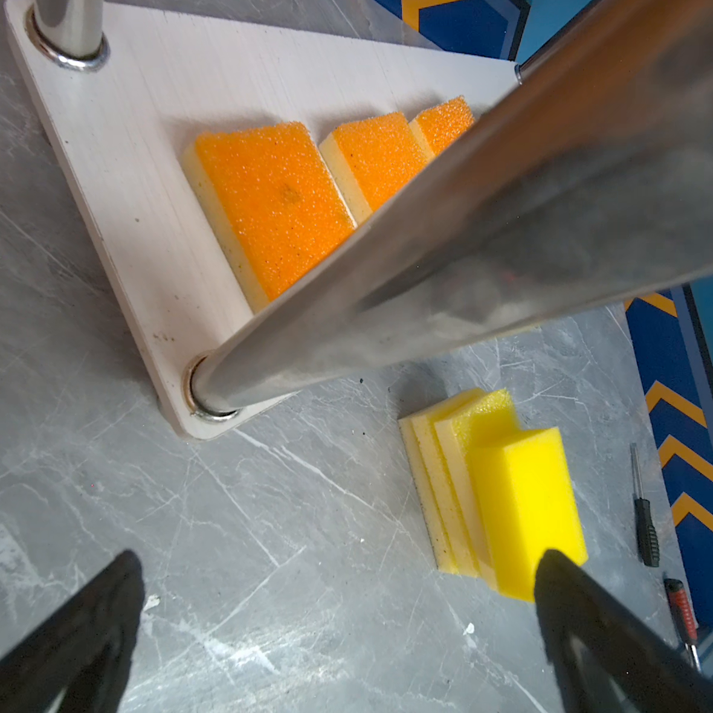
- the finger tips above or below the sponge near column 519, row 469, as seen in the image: below
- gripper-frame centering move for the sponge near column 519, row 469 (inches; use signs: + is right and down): 4.4, 3.8
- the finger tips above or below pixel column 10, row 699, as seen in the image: above
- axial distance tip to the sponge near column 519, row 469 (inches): 5.3
